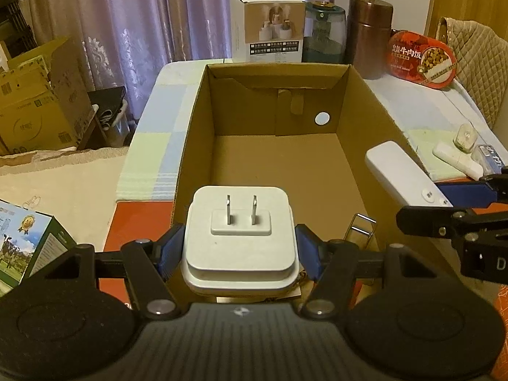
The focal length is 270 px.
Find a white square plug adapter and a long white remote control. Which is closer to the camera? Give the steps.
White square plug adapter: pixel (239, 238), depth ~ 12.3 cm
Long white remote control: pixel (398, 173), depth ~ 16.2 cm
Comparison: 12.3 < 16.2
Closer to the camera: white square plug adapter
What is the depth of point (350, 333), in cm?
4.9
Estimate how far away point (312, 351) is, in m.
0.045
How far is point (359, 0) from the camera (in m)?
0.481
